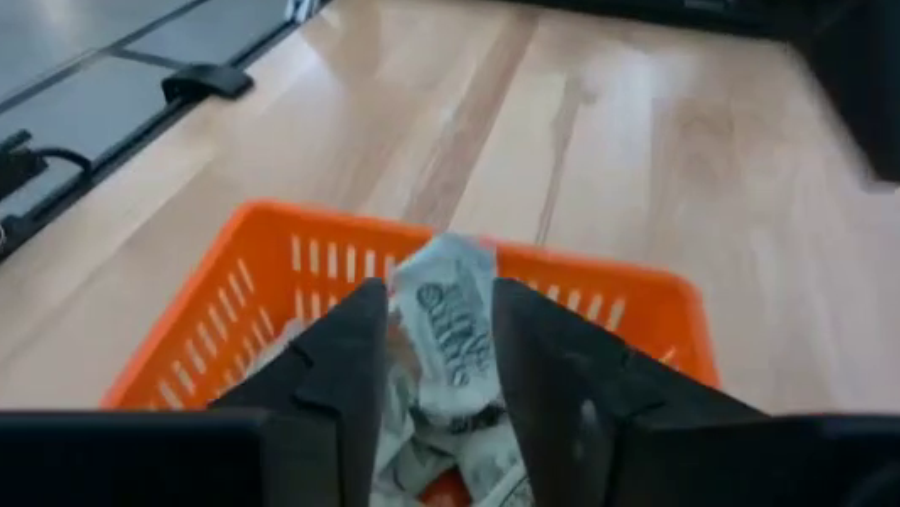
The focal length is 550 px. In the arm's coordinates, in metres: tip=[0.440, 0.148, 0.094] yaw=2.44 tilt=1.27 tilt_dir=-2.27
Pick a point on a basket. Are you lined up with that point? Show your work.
Basket: pixel (292, 254)
Going straight down, the gripper lands at: (421, 500)
Gap right in the picture ≈ -0.044 m
Gap up in the picture ≈ 0.073 m
Picture right, in the arm's axes = (cos(yaw), sin(yaw)) = (cos(2.44), sin(2.44)) = (-0.764, 0.645)
Picture up, in the arm's axes = (-sin(yaw), cos(yaw)) = (-0.645, -0.764)
Move = gap right × picture right + gap up × picture up = -0.044 × (-0.764, 0.645) + 0.073 × (-0.645, -0.764) = (-0.013, -0.084) m
Goal = tip + move = (0.440, 0.148) + (-0.013, -0.084) = (0.427, 0.064) m
Length of the move = √((-0.013)² + (-0.084)²) = 0.085 m
Lined up (within 0.02 m)? 0.085 ≥ 0.02, so no
